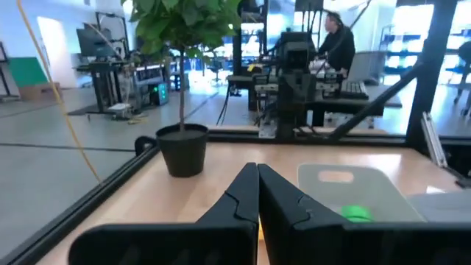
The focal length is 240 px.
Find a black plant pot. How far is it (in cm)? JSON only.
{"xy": [182, 144], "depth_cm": 49.2}
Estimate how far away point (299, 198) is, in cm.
7.2
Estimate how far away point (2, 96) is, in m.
5.062
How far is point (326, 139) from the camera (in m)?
0.707
